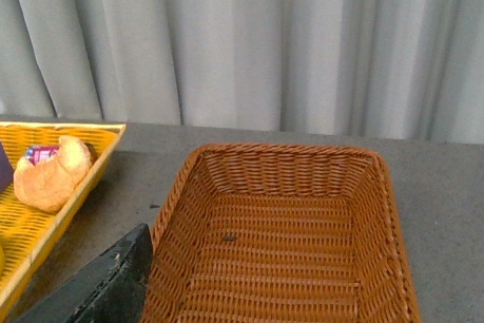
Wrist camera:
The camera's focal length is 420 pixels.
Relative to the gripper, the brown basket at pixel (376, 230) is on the right.
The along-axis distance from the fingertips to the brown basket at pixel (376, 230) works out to 25 cm.
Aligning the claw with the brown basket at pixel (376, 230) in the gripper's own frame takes 9 cm to the right and 23 cm down.
